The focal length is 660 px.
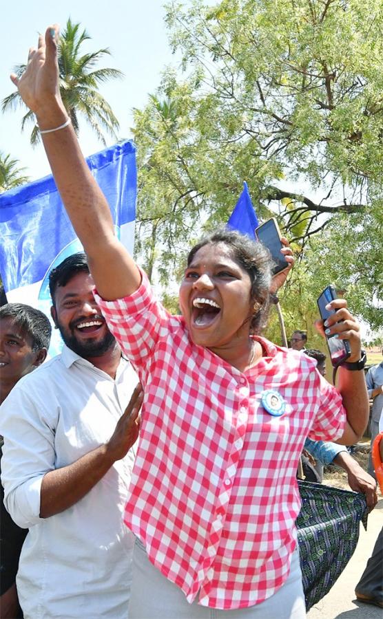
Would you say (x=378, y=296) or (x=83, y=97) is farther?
(x=83, y=97)

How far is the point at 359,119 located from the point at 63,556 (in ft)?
30.8

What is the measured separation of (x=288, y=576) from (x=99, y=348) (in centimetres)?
94

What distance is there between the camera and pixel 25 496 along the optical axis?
1.85m

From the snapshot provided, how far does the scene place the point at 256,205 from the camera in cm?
1134

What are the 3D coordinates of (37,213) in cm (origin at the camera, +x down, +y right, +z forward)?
(-66, -106, 456)

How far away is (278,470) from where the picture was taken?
1667 millimetres

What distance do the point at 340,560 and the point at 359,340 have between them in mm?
1168

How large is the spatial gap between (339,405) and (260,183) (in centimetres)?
954

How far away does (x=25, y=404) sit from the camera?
1979 mm

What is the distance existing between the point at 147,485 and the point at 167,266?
1148 cm

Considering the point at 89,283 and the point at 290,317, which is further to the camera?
the point at 290,317

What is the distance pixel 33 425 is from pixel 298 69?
10.4m

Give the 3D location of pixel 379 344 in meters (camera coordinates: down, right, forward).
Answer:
(0.55, 2.93, 10.38)

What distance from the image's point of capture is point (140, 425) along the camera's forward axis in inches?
71.5

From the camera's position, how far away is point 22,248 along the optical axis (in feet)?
14.7

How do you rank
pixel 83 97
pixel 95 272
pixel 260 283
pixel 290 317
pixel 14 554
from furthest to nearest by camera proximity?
pixel 83 97 > pixel 290 317 > pixel 14 554 > pixel 260 283 > pixel 95 272

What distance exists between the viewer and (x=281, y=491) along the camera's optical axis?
1.68 m

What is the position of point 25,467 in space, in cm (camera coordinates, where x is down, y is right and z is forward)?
(45, -48, 190)

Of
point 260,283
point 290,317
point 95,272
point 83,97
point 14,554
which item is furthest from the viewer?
point 83,97

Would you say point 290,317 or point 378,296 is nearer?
point 378,296

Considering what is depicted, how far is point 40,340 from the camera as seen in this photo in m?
3.08

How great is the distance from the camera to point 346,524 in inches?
106
